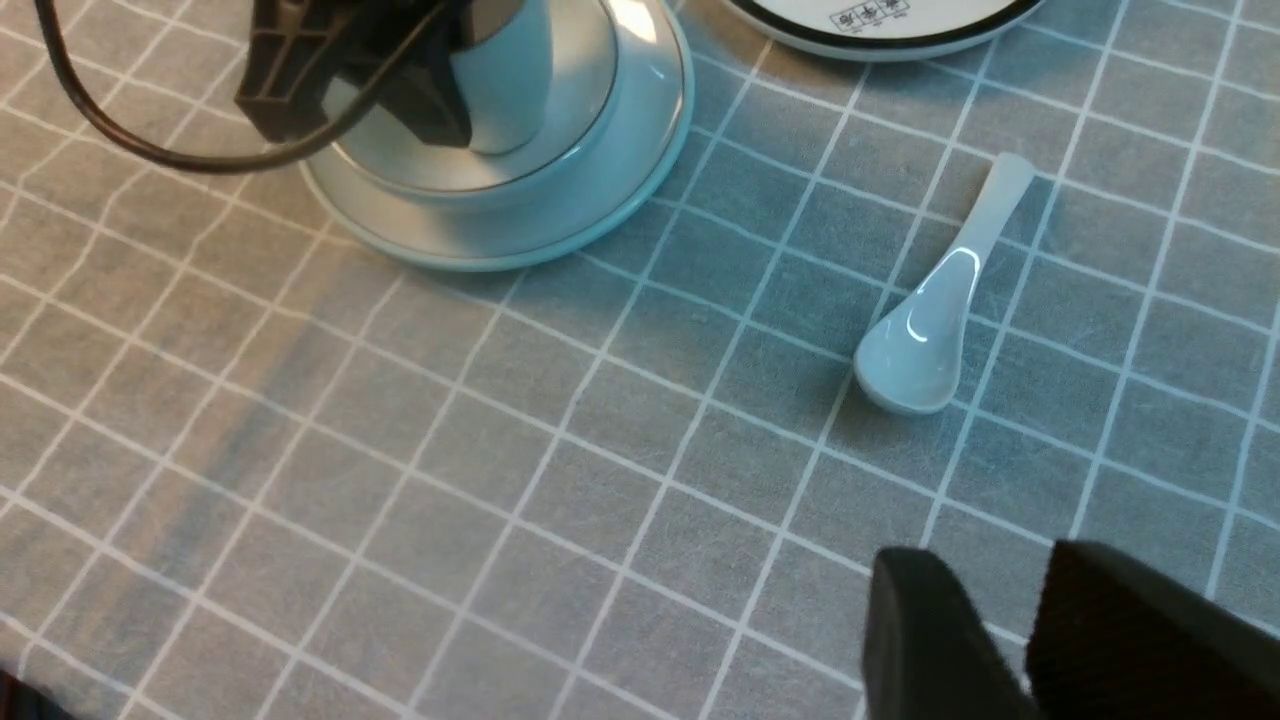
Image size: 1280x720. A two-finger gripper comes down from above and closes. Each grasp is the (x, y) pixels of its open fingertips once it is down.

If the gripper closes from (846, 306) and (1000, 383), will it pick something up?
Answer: Yes

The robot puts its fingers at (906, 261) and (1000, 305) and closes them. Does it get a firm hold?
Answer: Yes

